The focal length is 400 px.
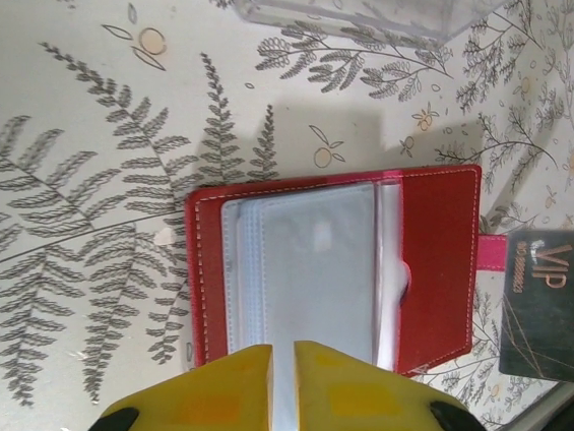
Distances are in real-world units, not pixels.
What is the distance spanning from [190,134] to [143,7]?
38 millimetres

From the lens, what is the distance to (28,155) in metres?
0.100

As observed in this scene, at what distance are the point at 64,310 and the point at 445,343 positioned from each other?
183mm

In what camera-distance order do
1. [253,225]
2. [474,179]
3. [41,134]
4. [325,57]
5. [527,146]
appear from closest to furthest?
[41,134] → [253,225] → [325,57] → [474,179] → [527,146]

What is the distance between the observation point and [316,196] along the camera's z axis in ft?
0.462

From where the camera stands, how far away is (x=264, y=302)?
5.34 inches

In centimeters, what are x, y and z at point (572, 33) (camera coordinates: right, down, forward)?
(18.5, -11.9, 26.0)

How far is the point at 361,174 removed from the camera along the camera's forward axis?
166 mm

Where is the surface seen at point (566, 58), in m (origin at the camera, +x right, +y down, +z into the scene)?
(0.182, -0.102, 0.261)

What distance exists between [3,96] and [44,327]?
2.45 inches

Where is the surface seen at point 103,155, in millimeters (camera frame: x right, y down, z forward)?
(-52, -17, 110)

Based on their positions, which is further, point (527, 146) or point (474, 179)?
point (527, 146)

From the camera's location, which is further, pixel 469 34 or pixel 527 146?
pixel 527 146

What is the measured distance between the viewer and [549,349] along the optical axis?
0.561 ft

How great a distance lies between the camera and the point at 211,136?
0.421 ft

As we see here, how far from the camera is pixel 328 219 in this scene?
0.479 ft

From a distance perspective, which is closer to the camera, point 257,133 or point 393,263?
point 257,133

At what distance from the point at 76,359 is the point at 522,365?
18.1 centimetres

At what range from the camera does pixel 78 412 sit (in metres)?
0.117

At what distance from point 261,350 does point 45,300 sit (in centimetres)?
6.6

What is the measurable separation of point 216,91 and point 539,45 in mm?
217

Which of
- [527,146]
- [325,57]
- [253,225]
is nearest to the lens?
[253,225]

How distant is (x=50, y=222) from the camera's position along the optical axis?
0.345ft
